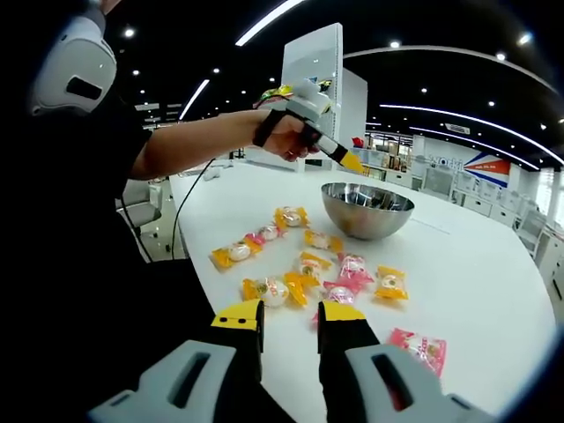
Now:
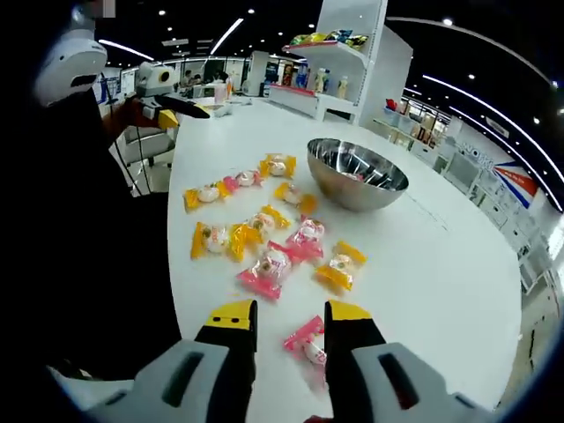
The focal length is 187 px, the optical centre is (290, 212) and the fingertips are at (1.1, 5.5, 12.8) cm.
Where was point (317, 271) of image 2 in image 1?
[376, 294]
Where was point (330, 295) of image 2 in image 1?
[392, 309]
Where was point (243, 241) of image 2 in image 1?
[301, 288]
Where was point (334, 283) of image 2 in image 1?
[392, 299]
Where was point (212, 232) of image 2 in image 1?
[268, 285]
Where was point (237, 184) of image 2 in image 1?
[263, 239]
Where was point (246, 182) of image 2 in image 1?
[271, 236]
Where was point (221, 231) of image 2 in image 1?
[276, 282]
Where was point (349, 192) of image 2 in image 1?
[372, 221]
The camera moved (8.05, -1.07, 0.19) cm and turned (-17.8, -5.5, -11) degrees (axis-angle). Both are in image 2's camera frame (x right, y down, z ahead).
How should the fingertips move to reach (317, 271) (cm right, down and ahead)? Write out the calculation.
In image 1: (376, 294)
Lens distortion: too large to triangulate
Estimated depth ~ 21.2 cm
Right of the camera ~ 3.3 cm
Down from the camera ~ 7.1 cm
From the fingertips = (right, down, depth) - fingertips = (3.3, 7.1, 21.2) - (1.1, 5.5, 12.8) = (2.2, 1.6, 8.4) cm
Is that point where the fingertips would close? no
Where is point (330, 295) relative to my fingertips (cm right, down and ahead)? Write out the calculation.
In image 1: (392, 309)
Lens distortion: too large to triangulate
Estimated depth ~ 19.9 cm
Right of the camera ~ 4.7 cm
Down from the camera ~ 9.7 cm
From the fingertips = (right, down, depth) - fingertips = (4.7, 9.7, 19.9) - (1.1, 5.5, 12.8) = (3.6, 4.2, 7.1) cm
Is that point where the fingertips would close? no
